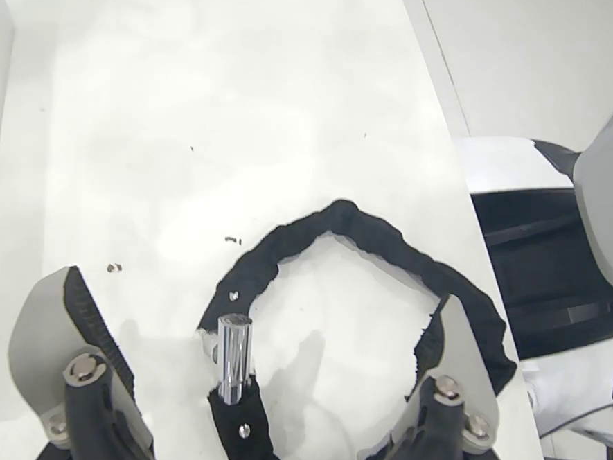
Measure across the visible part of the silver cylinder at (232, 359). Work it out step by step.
Actual size: about 4.9 cm
Endpoints: (232, 314), (232, 404)
Apparent size = 404 - 314 = 90 px
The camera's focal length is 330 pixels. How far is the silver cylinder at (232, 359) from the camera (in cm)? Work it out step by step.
Distance = focal length * actual size / apparent size = 330 * 4.9 / 90 = 18.0 cm
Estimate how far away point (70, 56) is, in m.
0.249
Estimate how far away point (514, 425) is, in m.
0.235
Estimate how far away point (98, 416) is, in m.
0.073
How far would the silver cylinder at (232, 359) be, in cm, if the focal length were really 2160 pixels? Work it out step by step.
Distance = focal length * actual size / apparent size = 2160 * 4.9 / 90 = 117.6 cm
